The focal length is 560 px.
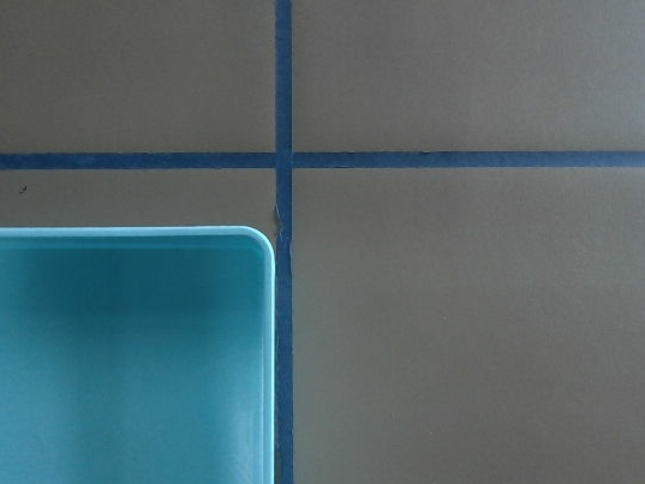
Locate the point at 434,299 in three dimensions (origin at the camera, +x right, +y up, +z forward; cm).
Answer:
(7.2, -3.7, 35.6)

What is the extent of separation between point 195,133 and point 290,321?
0.132 metres

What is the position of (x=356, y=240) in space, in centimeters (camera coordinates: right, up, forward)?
(2.1, 0.1, 35.4)

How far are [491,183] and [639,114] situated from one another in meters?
0.108

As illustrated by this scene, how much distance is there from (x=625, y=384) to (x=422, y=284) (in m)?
0.149

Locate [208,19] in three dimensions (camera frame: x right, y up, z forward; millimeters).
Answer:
(-72, 140, 350)

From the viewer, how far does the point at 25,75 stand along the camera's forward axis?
34.6 centimetres

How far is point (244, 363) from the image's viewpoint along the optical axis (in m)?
0.347

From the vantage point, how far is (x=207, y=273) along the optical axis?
1.137ft

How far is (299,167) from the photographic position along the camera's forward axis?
13.86 inches

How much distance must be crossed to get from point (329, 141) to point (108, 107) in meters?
0.140

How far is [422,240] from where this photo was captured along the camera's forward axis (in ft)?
1.165

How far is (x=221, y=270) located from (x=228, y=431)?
100 mm

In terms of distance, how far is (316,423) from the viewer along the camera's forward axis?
0.353 metres

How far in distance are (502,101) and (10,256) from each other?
32.4 centimetres

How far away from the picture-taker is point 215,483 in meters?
0.346

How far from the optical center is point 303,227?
35.2cm

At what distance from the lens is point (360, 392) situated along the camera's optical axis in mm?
354
